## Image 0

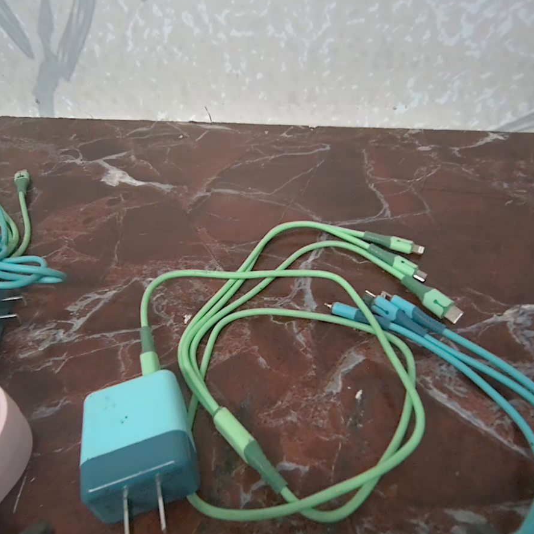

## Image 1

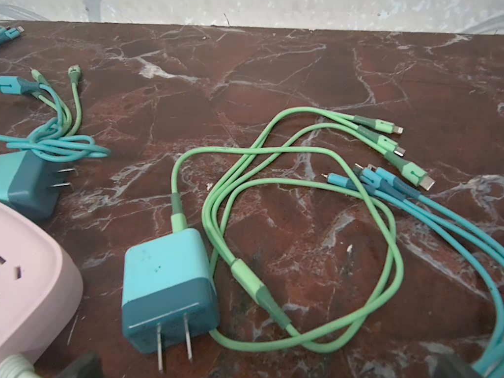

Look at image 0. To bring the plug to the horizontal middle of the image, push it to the right.
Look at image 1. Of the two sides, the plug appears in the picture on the left.
